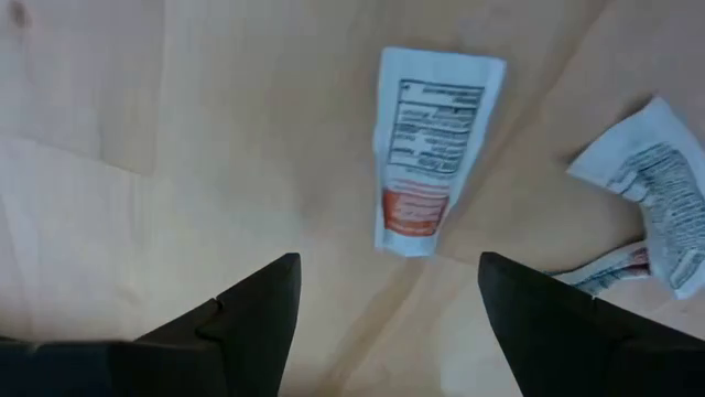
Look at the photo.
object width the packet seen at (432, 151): 2.7 centimetres
